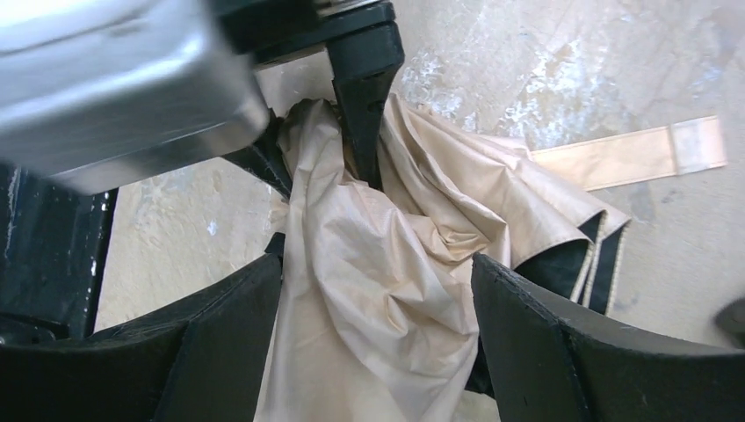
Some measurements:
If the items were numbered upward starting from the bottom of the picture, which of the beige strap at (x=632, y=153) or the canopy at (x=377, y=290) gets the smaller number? the canopy
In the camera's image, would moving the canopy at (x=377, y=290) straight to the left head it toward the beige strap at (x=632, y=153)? no
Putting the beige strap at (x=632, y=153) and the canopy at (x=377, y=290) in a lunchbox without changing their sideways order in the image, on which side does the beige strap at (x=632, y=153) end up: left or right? right
